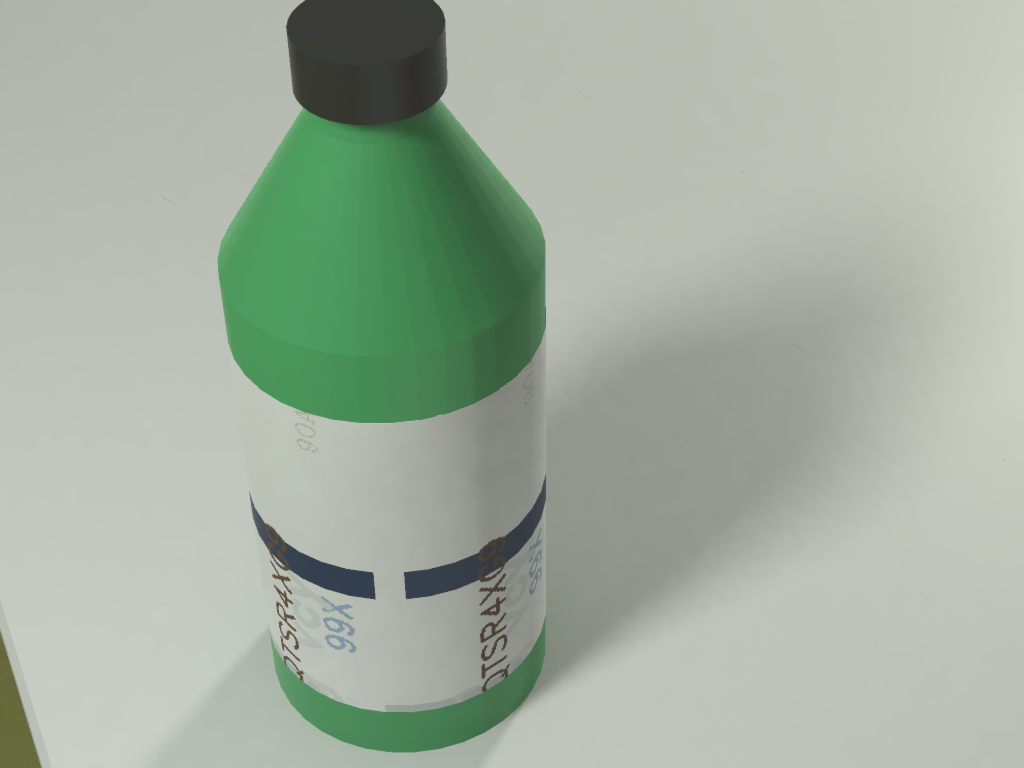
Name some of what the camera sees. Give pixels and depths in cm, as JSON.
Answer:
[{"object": "bottle", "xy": [391, 392], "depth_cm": 37.5}]

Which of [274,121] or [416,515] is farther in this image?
[274,121]

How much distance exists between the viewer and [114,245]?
60.1 centimetres

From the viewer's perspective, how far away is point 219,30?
2.294 ft

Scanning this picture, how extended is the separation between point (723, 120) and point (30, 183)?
9.19 inches

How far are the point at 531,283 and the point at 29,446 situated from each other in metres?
0.21

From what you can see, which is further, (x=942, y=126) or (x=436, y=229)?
(x=942, y=126)

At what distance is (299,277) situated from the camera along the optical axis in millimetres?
370

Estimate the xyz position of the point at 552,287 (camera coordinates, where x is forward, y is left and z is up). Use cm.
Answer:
(58.3, -1.2, 3.0)

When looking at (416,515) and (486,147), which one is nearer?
(416,515)

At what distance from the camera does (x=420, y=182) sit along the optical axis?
0.36 m

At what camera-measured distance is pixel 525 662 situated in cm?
45.3

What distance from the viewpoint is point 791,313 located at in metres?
0.57

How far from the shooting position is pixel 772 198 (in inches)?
24.25

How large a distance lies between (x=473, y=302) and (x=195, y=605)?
153mm

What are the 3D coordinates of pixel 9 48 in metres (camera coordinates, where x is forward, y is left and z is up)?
(0.691, 0.183, 0.122)

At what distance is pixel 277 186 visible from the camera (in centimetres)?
37.4

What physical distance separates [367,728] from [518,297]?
123mm
